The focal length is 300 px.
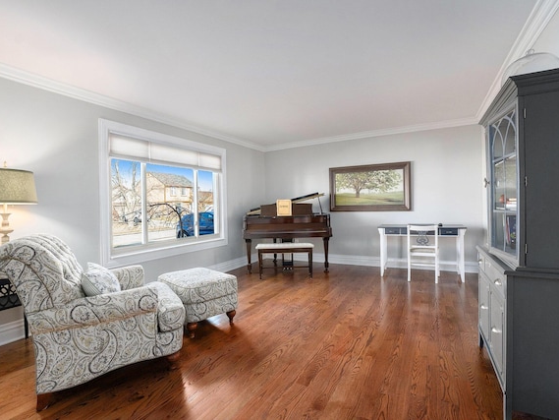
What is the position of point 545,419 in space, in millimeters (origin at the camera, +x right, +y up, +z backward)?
(1400, -1100, -1552)

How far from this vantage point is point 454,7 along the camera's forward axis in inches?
78.9

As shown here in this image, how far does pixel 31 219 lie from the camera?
289 cm

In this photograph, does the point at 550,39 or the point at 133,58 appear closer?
the point at 550,39

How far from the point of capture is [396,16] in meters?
2.09

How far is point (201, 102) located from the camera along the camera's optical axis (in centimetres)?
374

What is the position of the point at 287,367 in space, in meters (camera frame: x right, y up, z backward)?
(0.06, -1.13, -2.14)

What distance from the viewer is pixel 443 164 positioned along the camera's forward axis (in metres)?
4.93

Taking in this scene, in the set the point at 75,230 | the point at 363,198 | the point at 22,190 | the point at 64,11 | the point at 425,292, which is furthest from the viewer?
the point at 363,198

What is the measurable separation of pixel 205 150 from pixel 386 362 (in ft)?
13.4

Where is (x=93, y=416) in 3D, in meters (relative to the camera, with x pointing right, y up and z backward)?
(-1.04, -1.16, -1.68)

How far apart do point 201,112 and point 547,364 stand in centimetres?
414

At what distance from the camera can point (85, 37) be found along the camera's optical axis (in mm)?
2294

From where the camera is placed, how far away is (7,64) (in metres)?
2.68

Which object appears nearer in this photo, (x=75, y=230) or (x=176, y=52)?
(x=176, y=52)

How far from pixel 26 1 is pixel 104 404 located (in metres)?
2.52

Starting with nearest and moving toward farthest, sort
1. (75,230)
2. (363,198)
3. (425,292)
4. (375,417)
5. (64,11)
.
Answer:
(375,417) < (64,11) < (75,230) < (425,292) < (363,198)

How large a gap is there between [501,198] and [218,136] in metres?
4.37

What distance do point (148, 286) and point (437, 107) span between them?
13.8 ft

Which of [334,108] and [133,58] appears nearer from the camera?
[133,58]

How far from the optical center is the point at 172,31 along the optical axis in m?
2.23

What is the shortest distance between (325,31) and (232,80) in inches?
46.5

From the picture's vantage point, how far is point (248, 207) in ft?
19.8
